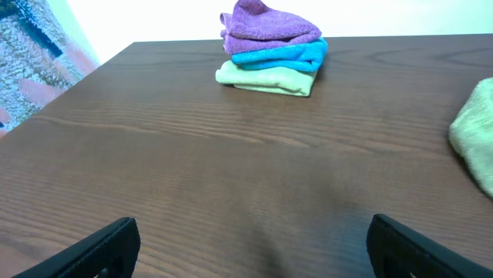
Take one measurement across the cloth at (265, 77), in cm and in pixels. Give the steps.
True size ≈ 16.1 cm
Endpoints: (216, 71), (311, 84)
Size in the image = √((311 − 216)² + (84 − 71)²) = 96 px
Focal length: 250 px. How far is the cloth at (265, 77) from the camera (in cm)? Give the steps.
Distance from the camera = focal length × true size ÷ size in the image = 250 × 16.1 ÷ 96 = 41.9 cm
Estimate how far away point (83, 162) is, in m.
0.348
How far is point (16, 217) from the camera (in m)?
0.293
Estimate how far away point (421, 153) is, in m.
0.287
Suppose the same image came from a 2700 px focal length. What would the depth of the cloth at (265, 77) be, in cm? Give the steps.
Distance from the camera = focal length × true size ÷ size in the image = 2700 × 16.1 ÷ 96 = 452.8 cm
